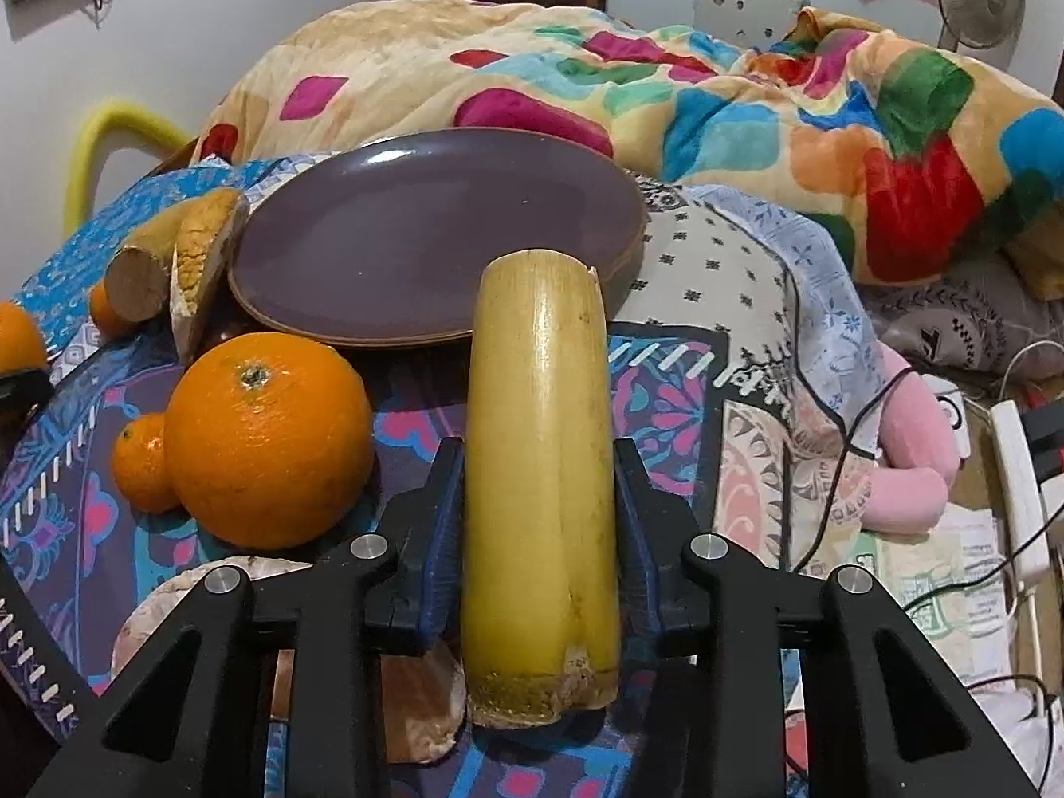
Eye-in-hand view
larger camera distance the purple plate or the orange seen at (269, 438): The purple plate
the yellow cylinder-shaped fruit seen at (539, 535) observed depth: 8.8 cm
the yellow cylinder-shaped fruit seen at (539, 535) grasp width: 3.1 cm
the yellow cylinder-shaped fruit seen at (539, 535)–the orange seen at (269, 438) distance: 6.5 cm
